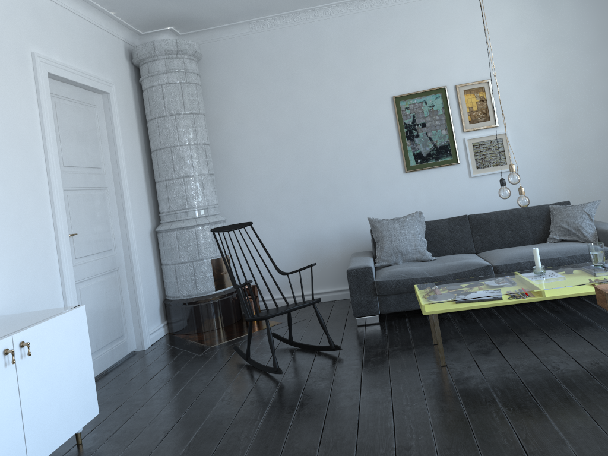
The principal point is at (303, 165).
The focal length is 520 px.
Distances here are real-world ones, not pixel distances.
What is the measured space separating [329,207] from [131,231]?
2014mm

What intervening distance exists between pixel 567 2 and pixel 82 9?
4674 mm

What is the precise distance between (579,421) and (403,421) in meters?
0.77

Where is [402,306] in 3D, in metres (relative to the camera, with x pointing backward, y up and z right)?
(-4.30, -1.16, 0.81)

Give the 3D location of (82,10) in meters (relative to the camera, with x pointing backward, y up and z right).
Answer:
(-4.57, 1.36, -1.94)

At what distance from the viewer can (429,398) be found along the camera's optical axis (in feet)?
9.00

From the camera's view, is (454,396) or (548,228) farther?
(548,228)

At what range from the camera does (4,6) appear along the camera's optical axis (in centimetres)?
357

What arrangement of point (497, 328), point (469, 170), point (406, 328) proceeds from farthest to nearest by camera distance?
point (469, 170) > point (406, 328) > point (497, 328)

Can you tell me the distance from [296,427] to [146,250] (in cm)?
290

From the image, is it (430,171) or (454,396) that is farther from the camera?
(430,171)

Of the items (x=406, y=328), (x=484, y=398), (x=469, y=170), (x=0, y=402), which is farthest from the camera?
(x=469, y=170)

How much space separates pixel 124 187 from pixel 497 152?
369cm

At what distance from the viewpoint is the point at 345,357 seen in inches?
142

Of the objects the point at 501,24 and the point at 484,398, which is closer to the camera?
the point at 484,398

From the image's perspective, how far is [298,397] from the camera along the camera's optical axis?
3033 mm

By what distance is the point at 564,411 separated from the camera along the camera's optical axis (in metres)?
2.38

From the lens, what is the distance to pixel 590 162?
17.2 ft

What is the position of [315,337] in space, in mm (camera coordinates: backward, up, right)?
(-4229, -1390, 94)

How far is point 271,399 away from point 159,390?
3.01 ft

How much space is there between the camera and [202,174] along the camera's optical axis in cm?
526

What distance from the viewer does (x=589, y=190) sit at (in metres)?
5.22

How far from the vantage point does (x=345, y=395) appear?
2957 mm
